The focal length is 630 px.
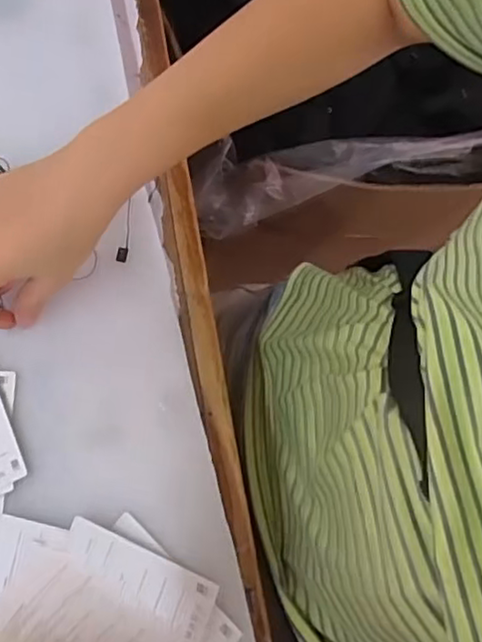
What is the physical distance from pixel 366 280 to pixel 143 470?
209 mm

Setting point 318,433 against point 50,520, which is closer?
point 50,520

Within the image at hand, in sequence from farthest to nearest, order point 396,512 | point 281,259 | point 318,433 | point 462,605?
point 281,259
point 318,433
point 396,512
point 462,605

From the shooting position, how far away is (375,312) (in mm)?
435

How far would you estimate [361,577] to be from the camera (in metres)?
0.368

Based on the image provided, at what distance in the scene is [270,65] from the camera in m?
0.357

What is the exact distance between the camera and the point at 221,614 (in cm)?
38.6

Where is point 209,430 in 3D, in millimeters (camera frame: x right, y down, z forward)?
(-23, 68, 421)

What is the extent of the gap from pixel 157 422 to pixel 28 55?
313 mm

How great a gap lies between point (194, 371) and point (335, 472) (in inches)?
4.05

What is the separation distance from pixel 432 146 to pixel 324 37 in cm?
36.3

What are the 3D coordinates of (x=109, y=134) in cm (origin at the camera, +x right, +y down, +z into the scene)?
(-7.5, -10.8, 34.4)

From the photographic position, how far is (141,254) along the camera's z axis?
434 millimetres

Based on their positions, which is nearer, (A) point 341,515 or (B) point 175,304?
(A) point 341,515

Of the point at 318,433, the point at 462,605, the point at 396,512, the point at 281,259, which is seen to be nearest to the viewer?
the point at 462,605

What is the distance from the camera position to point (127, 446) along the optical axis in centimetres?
40.3

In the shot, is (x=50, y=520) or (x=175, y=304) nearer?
(x=50, y=520)

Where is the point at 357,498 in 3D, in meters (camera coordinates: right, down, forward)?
(0.058, 0.092, 0.375)

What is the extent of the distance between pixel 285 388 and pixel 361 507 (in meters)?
0.104

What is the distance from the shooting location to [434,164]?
75.6 centimetres

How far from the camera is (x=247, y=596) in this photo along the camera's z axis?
0.403m

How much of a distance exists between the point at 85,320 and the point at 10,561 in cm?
14.9

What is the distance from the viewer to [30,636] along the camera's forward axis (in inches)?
10.67
